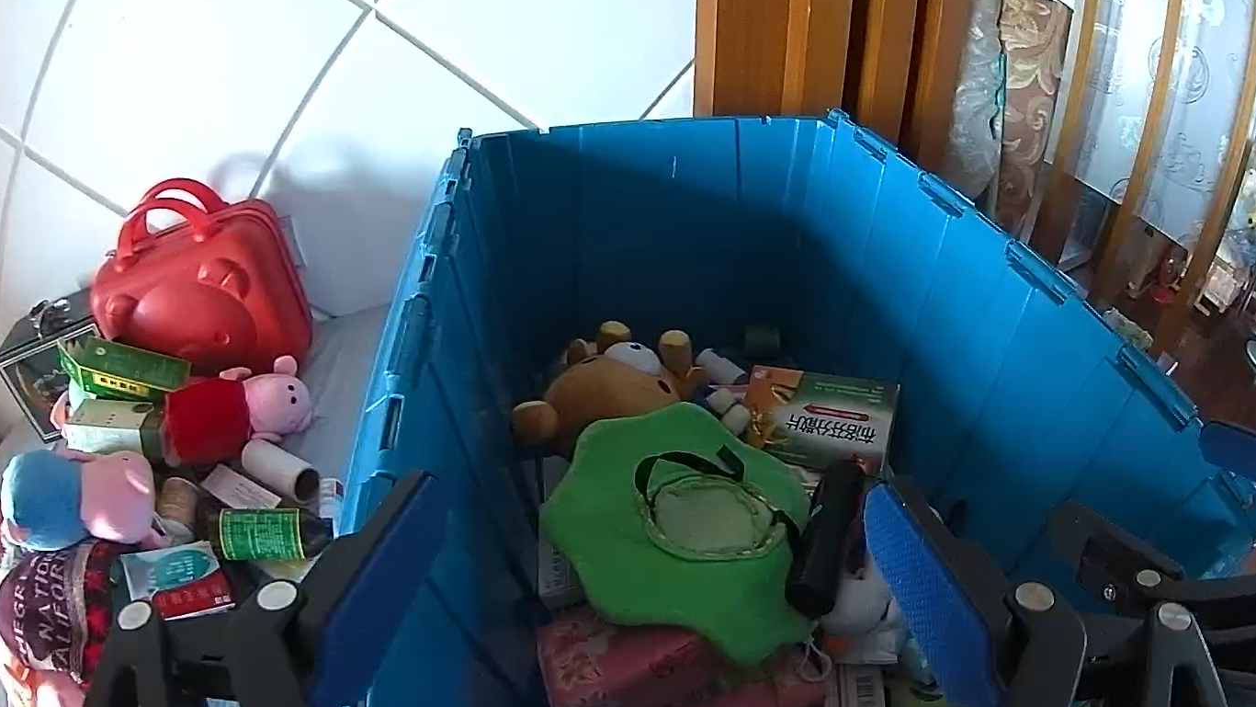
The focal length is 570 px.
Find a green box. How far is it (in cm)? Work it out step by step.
Location: (827, 422)
Edges: (810, 468), (823, 374)
Size in pixels = sqrt((823 - 810)**2 + (468 - 374)**2) = 95 px
True size ~ 8.6 cm
Distance from the camera = focal length * true size / size in pixels = 570 * 8.6 / 95 = 51.6 cm
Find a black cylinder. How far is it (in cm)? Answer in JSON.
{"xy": [822, 541], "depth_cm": 36.9}
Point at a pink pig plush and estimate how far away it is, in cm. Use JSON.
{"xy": [240, 407], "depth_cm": 50.6}
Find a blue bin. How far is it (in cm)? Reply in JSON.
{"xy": [653, 214], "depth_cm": 60.1}
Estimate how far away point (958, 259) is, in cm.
38.8
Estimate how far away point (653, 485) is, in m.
0.374
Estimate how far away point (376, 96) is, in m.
0.640
